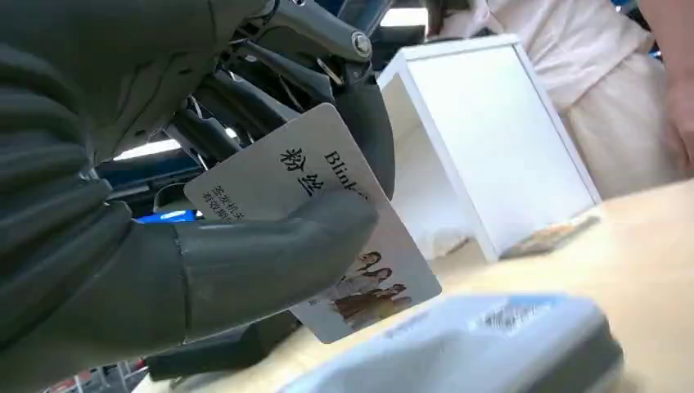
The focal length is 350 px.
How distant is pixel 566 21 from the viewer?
1.503 feet

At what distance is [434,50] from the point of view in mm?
394

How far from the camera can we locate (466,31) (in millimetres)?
539

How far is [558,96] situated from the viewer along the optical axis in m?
0.448

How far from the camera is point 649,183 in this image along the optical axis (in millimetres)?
405

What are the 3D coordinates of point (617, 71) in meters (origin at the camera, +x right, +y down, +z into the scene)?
(0.323, -0.162, 0.431)

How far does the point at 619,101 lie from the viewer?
424 millimetres

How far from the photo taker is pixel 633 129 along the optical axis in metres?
0.414

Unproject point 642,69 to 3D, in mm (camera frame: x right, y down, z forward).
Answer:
(350, -163, 426)

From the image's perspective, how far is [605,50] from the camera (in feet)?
1.439

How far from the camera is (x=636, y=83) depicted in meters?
0.423
